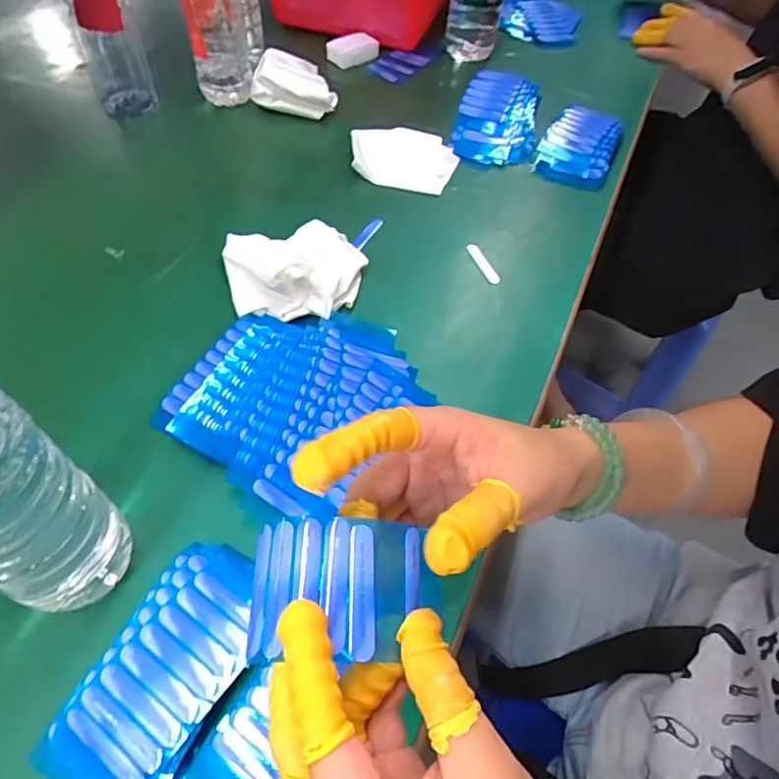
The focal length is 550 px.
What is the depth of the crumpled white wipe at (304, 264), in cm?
44.6
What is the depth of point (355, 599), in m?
0.212
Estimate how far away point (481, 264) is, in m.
0.486
